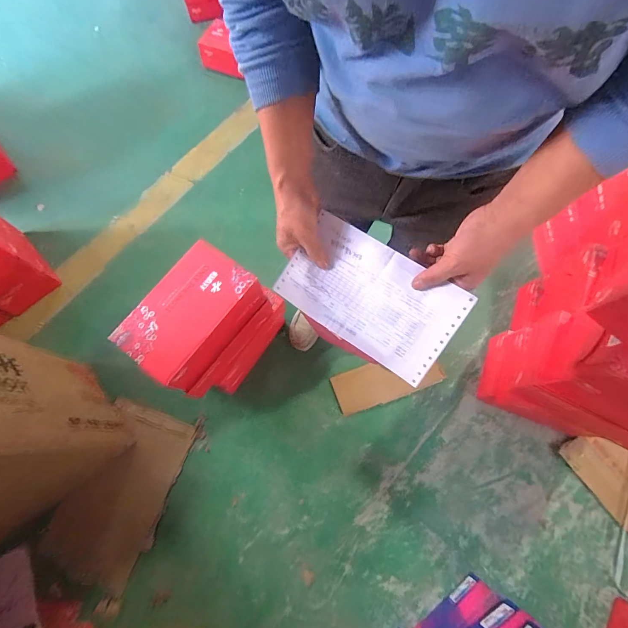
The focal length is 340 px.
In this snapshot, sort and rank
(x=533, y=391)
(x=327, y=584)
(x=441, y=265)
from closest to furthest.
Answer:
1. (x=441, y=265)
2. (x=533, y=391)
3. (x=327, y=584)

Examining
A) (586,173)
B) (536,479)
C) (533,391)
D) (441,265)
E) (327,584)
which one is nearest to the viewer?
(586,173)

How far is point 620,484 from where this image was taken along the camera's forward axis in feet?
3.68

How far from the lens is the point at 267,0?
33.1 cm

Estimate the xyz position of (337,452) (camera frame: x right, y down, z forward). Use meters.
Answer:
(0.077, 0.470, 1.151)

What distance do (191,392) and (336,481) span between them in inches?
22.50

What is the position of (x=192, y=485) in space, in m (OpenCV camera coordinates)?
(-0.397, 0.556, 1.090)

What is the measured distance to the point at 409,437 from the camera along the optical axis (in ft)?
3.82

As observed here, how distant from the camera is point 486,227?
1.262 feet

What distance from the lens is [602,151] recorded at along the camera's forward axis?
31.0 centimetres

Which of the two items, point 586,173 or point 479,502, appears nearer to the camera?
point 586,173

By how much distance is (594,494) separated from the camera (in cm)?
112.0

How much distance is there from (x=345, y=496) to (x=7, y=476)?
87.8 cm

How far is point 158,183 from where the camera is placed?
1456 mm

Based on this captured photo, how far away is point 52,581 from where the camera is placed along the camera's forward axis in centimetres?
100.7

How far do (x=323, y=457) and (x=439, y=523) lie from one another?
1.360 feet

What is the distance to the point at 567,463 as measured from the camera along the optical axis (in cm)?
114.4

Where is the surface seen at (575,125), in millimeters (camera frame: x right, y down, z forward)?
(240, -174, 318)

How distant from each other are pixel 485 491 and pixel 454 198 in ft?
3.35

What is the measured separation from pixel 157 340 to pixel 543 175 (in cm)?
75.8

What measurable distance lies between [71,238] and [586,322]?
2057 millimetres

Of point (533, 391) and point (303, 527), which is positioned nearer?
point (533, 391)

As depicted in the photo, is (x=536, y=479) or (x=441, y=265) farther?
(x=536, y=479)
